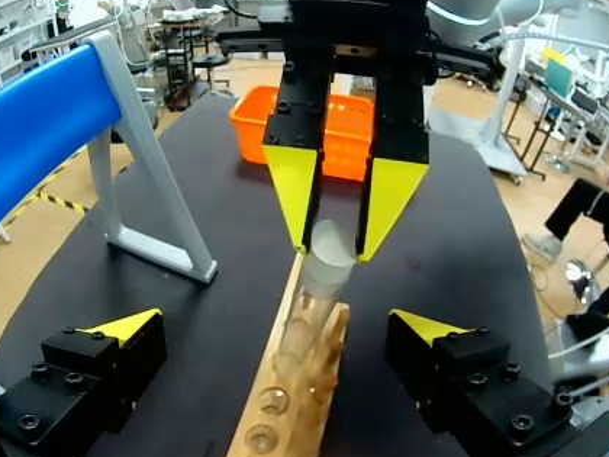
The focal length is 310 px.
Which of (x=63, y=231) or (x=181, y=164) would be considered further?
(x=63, y=231)

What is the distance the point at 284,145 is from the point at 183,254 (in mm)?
247

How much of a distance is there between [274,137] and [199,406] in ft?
0.821

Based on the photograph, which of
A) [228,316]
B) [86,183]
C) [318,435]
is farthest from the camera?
[86,183]

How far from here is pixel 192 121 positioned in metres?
0.594

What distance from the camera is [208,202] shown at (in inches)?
17.07

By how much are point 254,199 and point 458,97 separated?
3.671 meters

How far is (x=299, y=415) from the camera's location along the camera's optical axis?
23.8cm

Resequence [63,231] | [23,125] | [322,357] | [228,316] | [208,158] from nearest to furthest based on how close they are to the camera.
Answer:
[23,125] → [322,357] → [228,316] → [208,158] → [63,231]

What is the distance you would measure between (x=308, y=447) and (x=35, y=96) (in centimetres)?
33.7

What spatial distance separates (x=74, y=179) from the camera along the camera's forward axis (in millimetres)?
1561

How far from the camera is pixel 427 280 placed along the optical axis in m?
0.376

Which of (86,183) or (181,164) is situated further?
(86,183)

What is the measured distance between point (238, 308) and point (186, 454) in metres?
0.171

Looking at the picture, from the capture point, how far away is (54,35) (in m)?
2.728

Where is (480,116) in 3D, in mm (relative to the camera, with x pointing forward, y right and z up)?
(2834, 1972, 1165)

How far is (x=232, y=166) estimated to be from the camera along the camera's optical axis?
1.625ft

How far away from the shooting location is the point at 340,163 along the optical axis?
47.5 centimetres

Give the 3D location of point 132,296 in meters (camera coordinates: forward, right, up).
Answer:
(0.313, -0.197, -0.084)

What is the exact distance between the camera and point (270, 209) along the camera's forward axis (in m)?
0.436

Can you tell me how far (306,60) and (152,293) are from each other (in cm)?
29.8

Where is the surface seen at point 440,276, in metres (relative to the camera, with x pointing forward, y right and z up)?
(0.381, 0.181, -0.066)
